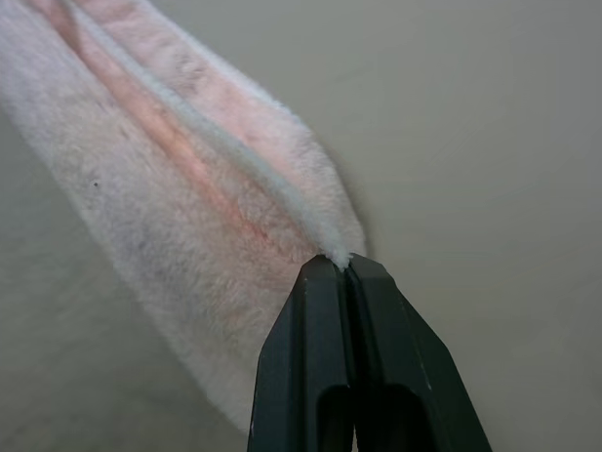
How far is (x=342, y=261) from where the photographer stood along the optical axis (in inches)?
3.46

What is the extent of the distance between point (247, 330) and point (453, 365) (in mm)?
56

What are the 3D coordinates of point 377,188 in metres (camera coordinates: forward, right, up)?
(0.181, 0.036, 0.017)

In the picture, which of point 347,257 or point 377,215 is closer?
point 347,257

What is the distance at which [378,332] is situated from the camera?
66 millimetres

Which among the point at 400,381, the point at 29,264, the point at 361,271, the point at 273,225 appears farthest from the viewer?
the point at 29,264

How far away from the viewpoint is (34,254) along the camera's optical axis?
0.514ft

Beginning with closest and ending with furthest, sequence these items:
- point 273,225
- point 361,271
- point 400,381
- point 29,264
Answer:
point 400,381
point 361,271
point 273,225
point 29,264

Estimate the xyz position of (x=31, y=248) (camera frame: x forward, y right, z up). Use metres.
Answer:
(0.158, -0.111, -0.009)

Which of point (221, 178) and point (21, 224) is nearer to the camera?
point (221, 178)

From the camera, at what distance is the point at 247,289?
0.345 ft

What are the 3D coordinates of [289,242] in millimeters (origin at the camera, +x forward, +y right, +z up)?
(104, -3, -5)

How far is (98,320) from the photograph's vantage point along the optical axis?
13.9 centimetres

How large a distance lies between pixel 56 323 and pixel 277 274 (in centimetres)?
10.0

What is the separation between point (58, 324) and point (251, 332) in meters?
0.091

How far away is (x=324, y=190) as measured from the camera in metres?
0.121

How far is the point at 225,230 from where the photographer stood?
0.110 metres

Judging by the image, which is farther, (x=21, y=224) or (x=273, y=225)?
(x=21, y=224)

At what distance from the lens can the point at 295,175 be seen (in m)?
0.118

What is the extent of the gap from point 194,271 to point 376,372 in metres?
0.064

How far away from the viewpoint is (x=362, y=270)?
0.265 ft
